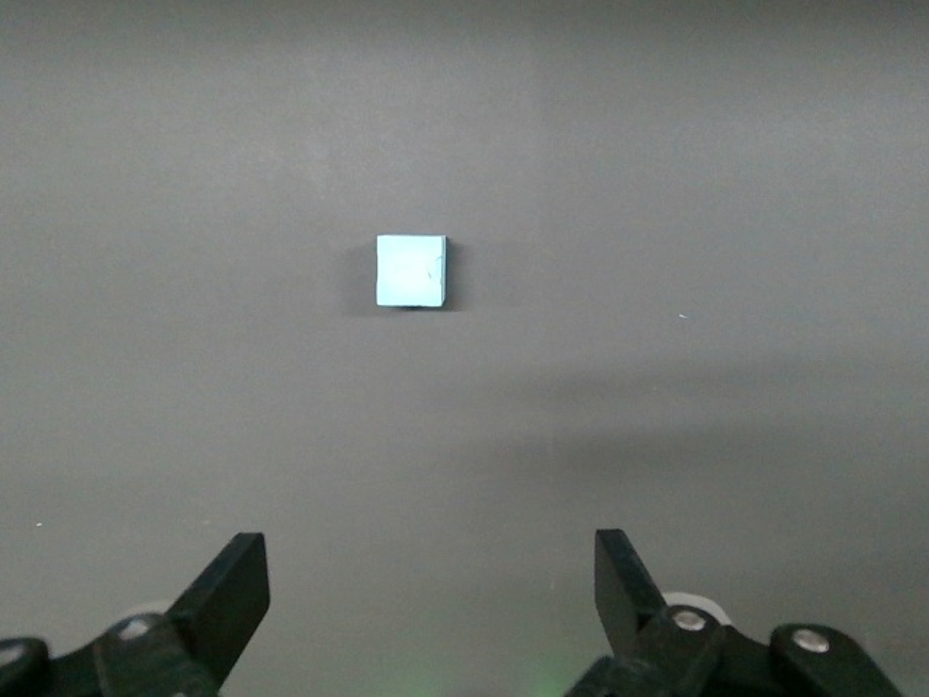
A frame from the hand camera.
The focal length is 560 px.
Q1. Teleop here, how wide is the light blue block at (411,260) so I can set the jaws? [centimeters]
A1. about 6.0 cm

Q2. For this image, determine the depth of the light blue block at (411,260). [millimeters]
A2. about 506 mm

